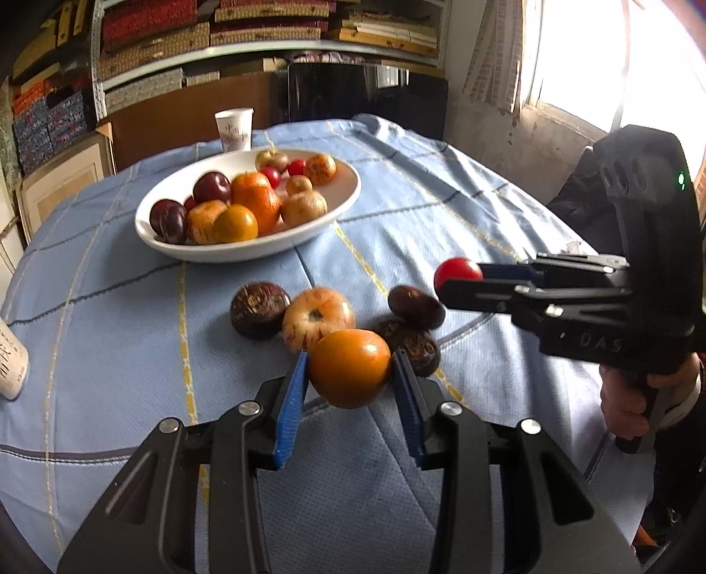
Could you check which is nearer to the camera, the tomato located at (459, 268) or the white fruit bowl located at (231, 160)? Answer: The tomato.
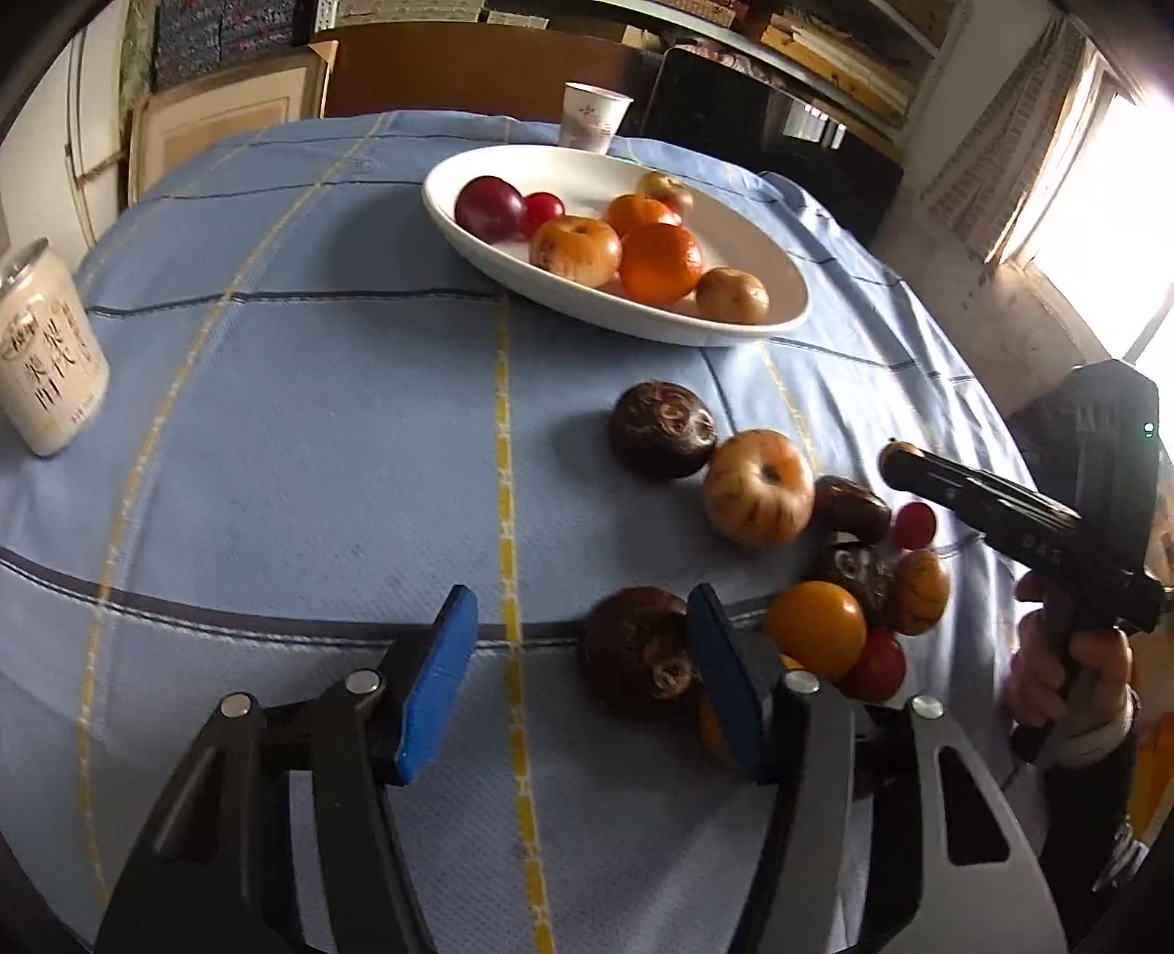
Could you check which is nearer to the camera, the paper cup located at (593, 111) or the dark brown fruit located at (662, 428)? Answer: The dark brown fruit.
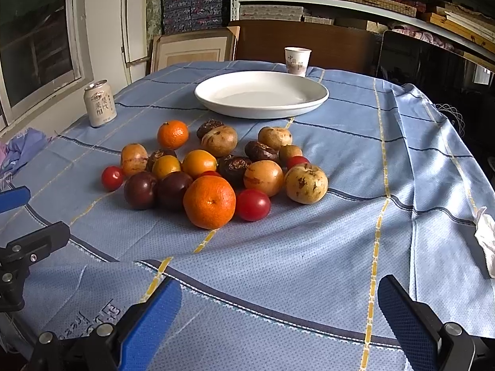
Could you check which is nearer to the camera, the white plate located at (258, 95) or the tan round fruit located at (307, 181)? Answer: The tan round fruit.
